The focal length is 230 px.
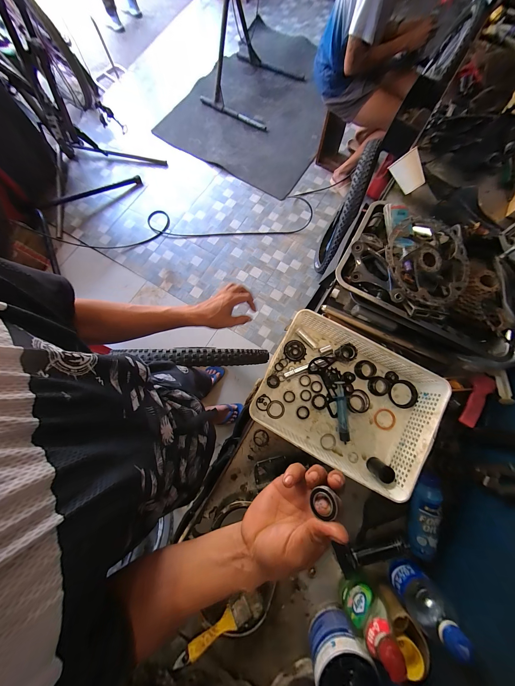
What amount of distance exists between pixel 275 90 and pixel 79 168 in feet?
5.495

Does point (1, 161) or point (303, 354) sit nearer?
point (303, 354)

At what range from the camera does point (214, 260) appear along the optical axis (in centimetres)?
155.4

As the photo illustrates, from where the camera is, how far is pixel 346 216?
104.4 centimetres

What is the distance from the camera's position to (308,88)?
175.4cm

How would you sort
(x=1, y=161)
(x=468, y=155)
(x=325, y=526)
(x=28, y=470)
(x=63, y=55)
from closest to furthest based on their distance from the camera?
(x=28, y=470)
(x=325, y=526)
(x=468, y=155)
(x=1, y=161)
(x=63, y=55)

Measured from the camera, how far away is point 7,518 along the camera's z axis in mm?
148

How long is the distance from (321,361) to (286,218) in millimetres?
1456

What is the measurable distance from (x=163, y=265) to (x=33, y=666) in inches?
66.32

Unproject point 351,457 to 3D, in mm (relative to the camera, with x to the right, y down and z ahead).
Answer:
(204, 249, 502)

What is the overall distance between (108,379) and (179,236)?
5.180ft

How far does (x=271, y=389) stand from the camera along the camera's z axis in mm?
518

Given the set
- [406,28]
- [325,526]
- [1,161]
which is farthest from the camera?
[1,161]

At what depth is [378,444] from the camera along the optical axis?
499 millimetres

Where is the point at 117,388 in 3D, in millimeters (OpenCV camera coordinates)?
(-186, 61, 307)

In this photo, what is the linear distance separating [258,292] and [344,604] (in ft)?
4.533

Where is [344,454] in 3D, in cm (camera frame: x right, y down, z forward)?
(18.7, 24.2, 50.0)

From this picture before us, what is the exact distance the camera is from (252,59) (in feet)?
5.866

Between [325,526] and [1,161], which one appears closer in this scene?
[325,526]

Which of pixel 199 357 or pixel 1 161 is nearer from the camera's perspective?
pixel 199 357

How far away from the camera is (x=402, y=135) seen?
0.895 m

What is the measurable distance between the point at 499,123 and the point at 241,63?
7.288 feet

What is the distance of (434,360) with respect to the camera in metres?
0.511
